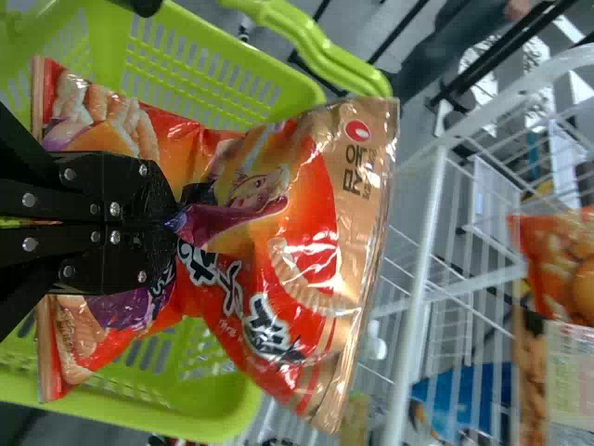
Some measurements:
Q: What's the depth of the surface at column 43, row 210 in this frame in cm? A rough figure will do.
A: Close to 10 cm.
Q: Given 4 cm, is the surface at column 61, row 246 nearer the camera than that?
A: no
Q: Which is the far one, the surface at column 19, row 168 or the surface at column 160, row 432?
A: Farther: the surface at column 160, row 432
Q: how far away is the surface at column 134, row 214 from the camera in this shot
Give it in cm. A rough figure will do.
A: Maybe 14 cm.
